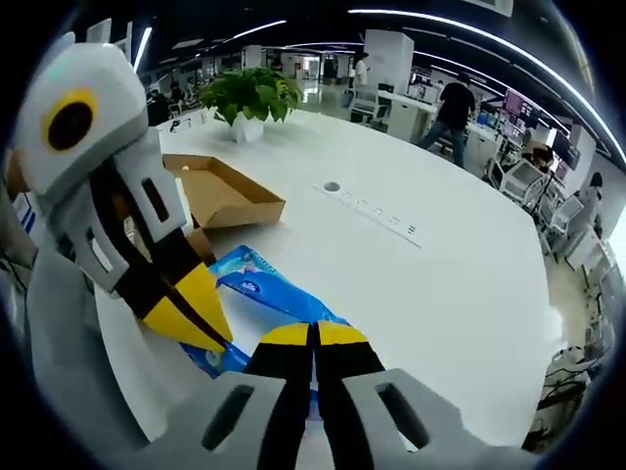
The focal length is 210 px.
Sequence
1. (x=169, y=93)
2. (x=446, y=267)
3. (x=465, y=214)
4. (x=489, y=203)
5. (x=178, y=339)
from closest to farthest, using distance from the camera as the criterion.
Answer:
(x=178, y=339), (x=446, y=267), (x=465, y=214), (x=489, y=203), (x=169, y=93)

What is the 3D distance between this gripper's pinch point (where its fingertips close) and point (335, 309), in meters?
0.16

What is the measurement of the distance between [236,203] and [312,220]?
0.502 ft

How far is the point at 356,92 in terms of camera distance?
2.71 meters

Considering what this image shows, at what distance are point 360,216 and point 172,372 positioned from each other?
0.43 metres

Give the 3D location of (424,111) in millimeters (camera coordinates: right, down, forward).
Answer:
(1651, -1797, 2372)

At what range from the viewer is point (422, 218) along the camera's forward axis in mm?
424

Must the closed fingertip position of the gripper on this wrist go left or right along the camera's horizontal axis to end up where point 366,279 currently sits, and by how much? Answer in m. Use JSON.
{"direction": "right", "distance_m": 0.071}

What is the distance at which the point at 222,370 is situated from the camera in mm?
93

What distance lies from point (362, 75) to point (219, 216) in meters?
5.41

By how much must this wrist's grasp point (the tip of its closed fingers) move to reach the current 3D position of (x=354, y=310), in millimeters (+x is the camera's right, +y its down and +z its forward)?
(47, 57, 145)

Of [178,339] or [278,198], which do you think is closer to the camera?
[178,339]

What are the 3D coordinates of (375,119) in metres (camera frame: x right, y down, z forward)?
(0.970, -1.754, 2.805)

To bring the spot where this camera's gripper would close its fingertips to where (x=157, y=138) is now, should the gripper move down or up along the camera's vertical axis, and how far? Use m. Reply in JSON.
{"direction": "up", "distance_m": 0.108}

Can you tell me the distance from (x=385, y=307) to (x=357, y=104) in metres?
3.38

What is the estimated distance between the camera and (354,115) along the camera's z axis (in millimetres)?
3166

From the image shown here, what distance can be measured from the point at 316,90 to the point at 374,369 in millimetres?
6059

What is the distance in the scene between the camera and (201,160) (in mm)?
467

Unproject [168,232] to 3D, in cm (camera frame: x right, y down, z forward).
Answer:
(-7.4, 0.1, 8.6)

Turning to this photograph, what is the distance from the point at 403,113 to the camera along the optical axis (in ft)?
7.81

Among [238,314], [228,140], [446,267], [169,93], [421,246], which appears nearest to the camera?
[238,314]

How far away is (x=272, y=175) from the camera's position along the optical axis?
1.700 feet

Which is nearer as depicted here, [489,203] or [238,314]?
[238,314]

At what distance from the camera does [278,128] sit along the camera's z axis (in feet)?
2.70

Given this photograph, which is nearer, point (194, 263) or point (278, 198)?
point (194, 263)

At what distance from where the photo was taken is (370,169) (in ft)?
1.88

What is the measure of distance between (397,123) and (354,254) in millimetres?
2956
